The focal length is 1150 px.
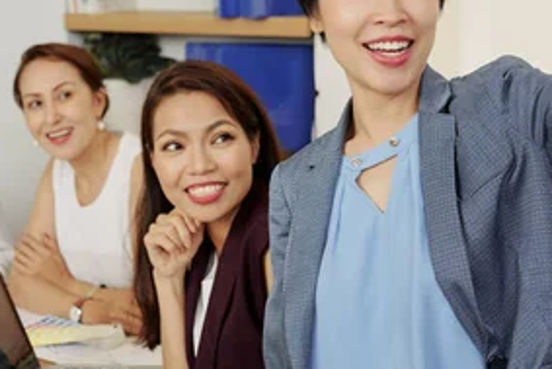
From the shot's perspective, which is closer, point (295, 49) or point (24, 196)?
point (295, 49)

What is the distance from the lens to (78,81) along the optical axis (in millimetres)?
2954

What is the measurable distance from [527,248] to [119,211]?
1.72m

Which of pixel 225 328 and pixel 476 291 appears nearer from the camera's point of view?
pixel 476 291

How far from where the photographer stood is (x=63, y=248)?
299 centimetres

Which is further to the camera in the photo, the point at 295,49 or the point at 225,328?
the point at 295,49

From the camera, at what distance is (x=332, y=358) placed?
58.1 inches

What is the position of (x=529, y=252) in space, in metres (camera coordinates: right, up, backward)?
(0.30, -0.08, -1.36)

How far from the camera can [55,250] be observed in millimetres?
2953

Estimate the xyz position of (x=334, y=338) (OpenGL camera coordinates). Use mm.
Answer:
(75, -196, -1468)

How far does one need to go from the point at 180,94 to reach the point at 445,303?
2.65 feet

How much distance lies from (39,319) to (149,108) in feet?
2.32

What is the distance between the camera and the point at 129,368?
221cm

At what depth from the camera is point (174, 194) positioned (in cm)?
203

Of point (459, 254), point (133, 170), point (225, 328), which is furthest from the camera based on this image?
point (133, 170)

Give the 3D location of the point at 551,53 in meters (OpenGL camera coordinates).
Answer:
(0.77, 0.36, -3.17)

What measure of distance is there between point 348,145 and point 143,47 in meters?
2.38

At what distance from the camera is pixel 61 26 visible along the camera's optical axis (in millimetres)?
3835

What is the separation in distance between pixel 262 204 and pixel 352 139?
0.46m

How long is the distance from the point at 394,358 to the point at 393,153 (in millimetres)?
265

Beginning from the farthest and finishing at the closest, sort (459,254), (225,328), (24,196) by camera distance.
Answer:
(24,196)
(225,328)
(459,254)

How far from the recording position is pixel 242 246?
193cm

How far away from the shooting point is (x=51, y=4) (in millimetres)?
3843
